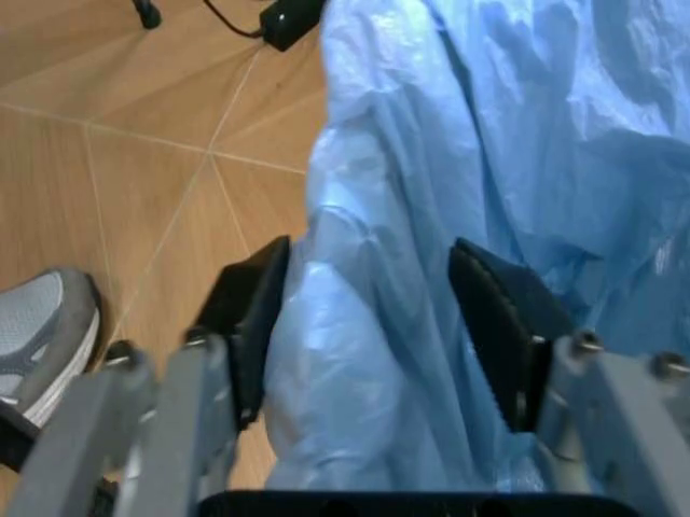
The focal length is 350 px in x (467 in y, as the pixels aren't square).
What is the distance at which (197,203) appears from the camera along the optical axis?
431 mm

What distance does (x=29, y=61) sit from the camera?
1.885 ft

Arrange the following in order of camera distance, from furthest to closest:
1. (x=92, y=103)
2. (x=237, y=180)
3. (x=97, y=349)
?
(x=92, y=103), (x=237, y=180), (x=97, y=349)

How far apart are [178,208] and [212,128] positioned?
0.353 feet

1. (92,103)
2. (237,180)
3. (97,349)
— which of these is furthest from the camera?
(92,103)

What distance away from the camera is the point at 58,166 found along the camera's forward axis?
47.0 centimetres

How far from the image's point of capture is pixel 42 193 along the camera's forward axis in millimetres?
452

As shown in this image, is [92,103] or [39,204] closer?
[39,204]

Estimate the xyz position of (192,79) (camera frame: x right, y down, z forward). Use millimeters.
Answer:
(-233, -211, 533)

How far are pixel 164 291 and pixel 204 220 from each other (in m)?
0.078

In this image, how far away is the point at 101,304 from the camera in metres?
0.380

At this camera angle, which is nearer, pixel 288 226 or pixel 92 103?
pixel 288 226

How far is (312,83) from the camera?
0.513m

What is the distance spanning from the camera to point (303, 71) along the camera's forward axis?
52.5 cm

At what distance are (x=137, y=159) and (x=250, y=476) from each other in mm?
347

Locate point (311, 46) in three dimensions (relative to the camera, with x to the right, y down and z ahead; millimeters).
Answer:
(-52, -255, 551)

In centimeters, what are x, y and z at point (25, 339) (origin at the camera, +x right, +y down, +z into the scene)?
(-27.5, 5.1, 29.7)

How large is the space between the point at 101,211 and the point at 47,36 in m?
0.371

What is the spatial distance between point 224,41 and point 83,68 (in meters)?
0.230

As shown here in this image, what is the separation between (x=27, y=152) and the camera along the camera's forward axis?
19.11 inches

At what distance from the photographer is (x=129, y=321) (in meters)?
0.369

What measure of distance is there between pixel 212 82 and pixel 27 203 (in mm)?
269

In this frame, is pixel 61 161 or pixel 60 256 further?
pixel 61 161
